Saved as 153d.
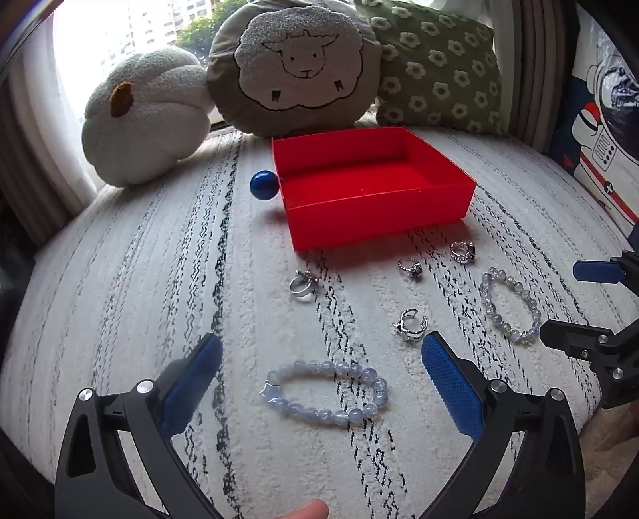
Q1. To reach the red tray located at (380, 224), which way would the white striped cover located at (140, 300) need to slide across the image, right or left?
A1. right

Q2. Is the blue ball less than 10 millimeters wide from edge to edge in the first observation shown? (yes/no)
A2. no

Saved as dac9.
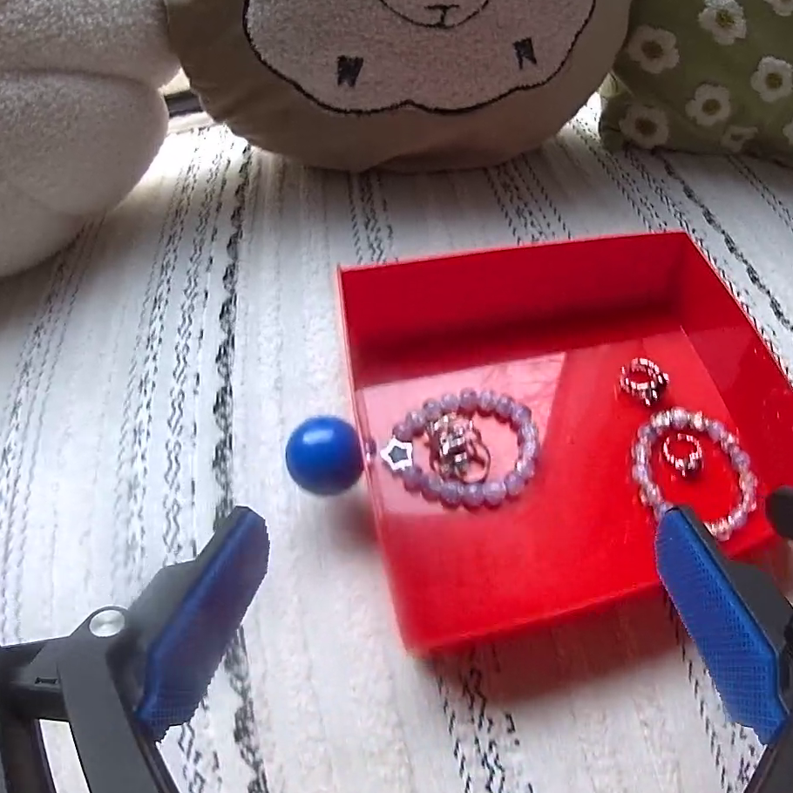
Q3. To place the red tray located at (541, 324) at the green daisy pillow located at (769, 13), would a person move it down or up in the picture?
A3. up

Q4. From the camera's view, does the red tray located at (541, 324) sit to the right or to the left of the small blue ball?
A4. right

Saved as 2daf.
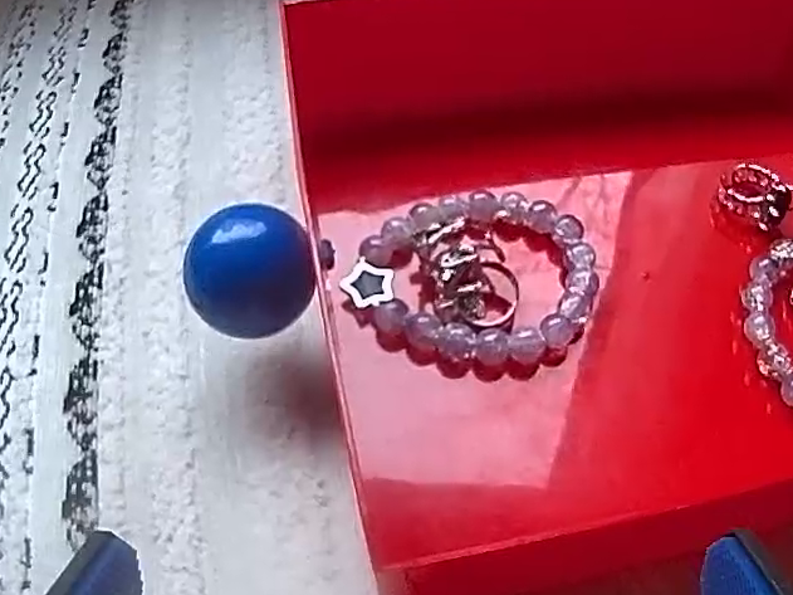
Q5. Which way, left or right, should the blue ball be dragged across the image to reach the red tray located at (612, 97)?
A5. right

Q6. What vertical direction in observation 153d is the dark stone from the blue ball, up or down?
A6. down

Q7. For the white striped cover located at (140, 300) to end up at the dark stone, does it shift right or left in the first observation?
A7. right

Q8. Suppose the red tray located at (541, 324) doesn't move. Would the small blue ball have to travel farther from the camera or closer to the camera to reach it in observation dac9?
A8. farther

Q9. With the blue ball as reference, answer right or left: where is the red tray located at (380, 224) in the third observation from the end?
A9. right

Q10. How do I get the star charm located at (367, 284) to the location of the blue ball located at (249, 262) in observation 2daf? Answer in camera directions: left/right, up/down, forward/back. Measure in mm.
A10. 26 millimeters left; 3 millimeters up; 41 millimeters back

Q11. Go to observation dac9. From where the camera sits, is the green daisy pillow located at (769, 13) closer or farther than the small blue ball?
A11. farther

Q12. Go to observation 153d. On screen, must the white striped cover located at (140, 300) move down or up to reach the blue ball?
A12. up

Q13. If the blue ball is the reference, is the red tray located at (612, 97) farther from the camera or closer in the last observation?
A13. farther

